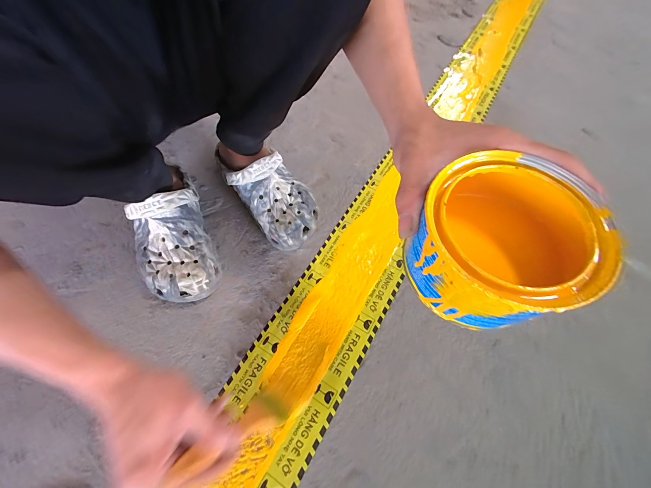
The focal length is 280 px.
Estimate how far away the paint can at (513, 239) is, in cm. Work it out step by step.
Edges: (405, 244), (622, 242)
True span ≈ 14.6 cm
Span in the image = √((622 - 405)² + (244 - 242)²) = 217 px
Depth = focal length × true span / span in the image = 280 × 14.6 / 217 = 18.8 cm
